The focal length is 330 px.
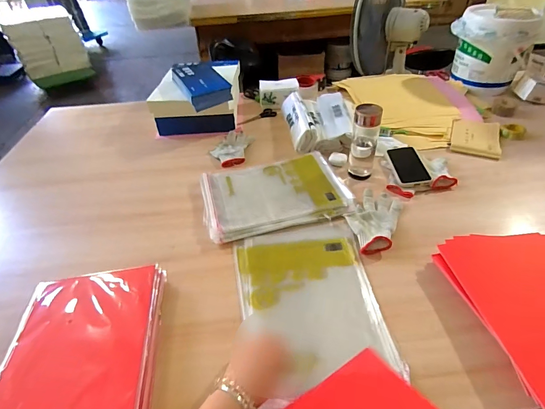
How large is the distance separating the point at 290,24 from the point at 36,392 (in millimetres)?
2619

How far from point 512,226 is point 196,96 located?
0.87 metres

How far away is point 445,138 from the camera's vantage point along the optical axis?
992 mm

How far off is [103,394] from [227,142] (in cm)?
73.4

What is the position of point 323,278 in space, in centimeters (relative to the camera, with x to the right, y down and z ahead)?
(9.8, 14.2, 62.6)

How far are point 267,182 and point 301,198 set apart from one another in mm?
109

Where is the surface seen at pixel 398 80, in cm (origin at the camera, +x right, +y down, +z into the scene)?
(48.5, -47.9, 126.1)

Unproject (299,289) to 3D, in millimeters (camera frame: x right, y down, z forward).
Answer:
(51, 160, 614)

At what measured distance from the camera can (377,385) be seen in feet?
1.55

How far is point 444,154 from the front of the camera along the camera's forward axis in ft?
3.03

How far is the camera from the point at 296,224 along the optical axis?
73.0cm

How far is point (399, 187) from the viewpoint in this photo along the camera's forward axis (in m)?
0.82

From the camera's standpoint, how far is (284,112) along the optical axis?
1119 mm

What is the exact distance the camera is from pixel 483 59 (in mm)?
1157

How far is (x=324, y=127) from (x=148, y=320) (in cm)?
70.9

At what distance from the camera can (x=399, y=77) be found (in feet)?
4.18

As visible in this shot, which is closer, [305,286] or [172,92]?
[305,286]

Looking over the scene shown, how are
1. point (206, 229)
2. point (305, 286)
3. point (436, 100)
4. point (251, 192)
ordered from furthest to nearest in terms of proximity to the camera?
point (436, 100)
point (251, 192)
point (206, 229)
point (305, 286)

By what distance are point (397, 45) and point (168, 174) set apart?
1.12 meters

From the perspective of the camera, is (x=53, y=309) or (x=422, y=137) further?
(x=422, y=137)

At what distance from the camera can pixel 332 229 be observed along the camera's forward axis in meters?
0.71

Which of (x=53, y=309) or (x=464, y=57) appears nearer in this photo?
(x=53, y=309)

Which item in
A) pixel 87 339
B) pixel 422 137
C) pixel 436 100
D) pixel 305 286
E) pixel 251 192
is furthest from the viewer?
pixel 436 100
